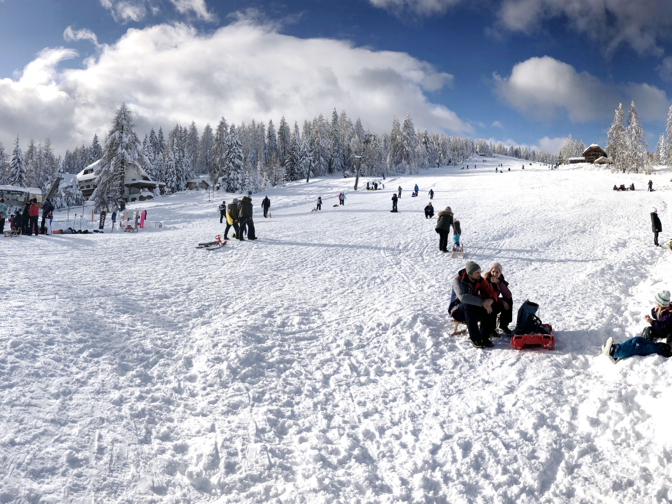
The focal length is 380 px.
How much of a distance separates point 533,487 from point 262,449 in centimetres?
255

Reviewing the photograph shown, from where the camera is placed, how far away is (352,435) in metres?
4.08

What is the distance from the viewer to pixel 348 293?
895 cm

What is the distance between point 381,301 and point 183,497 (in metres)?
5.75

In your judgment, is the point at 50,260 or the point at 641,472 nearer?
the point at 641,472

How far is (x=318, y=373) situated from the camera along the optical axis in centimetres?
530

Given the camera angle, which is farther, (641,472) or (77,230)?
(77,230)

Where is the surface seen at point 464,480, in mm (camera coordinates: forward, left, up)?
(3469, -1187, -2109)

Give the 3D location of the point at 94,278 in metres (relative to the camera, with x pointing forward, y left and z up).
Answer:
(8.69, 5.58, -0.60)

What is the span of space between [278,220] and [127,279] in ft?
48.9

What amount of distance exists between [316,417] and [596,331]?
513cm

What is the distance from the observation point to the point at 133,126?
135 ft

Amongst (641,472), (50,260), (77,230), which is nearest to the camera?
(641,472)

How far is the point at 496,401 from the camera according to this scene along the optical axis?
4676 mm

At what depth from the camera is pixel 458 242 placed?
43.5 feet

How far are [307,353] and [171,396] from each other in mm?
2042

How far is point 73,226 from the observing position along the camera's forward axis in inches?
1053

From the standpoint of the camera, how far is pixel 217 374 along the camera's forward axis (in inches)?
199

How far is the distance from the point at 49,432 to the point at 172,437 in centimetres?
112

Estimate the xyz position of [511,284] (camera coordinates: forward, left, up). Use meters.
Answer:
(9.96, -4.63, -0.86)

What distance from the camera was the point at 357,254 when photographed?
13289 millimetres

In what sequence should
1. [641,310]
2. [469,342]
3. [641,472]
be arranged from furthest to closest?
[641,310] → [469,342] → [641,472]

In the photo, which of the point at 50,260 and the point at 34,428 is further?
the point at 50,260
